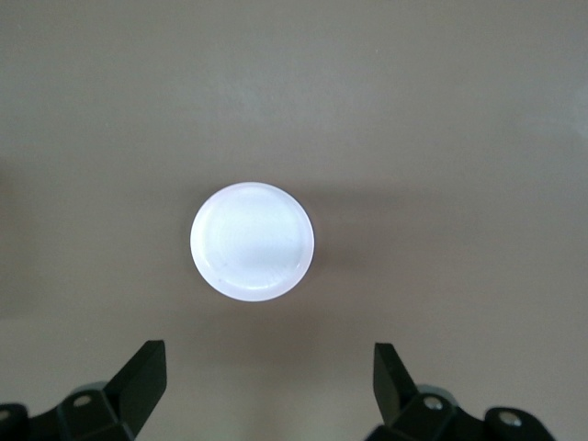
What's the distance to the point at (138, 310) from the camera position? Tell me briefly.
I'd say 569 mm.
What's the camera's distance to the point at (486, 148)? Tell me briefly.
Roughly 528 mm from the viewpoint.
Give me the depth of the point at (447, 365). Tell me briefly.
The depth is 603 mm.
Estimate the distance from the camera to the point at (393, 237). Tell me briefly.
It's 554 mm away.
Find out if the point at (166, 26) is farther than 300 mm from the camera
yes
